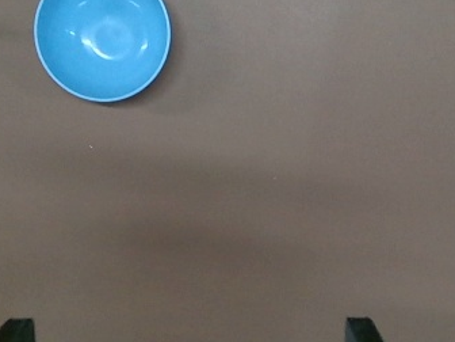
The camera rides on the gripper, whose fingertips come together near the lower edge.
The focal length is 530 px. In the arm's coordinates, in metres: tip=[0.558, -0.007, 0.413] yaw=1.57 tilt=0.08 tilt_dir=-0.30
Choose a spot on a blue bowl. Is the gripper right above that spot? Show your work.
Blue bowl: pixel (103, 31)
Where the gripper would land: (224, 125)
Offset right in the image ≈ -0.125 m
Offset up in the image ≈ 0.104 m
Image right, in the arm's axes = (cos(yaw), sin(yaw)) = (cos(1.57), sin(1.57)) = (0.001, 1.000)
Image up, in the arm's axes = (-sin(yaw), cos(yaw)) = (-1.000, 0.001)
Move = offset right × image right + offset up × image up = -0.125 × (0.001, 1.000) + 0.104 × (-1.000, 0.001) = (-0.104, -0.125) m
Goal = tip + move = (0.558, -0.007) + (-0.104, -0.125) = (0.454, -0.132) m
Distance to move = √((-0.104)² + (-0.125)²) = 0.163 m
Lined up (within 0.02 m)? 0.163 ≥ 0.02, so no
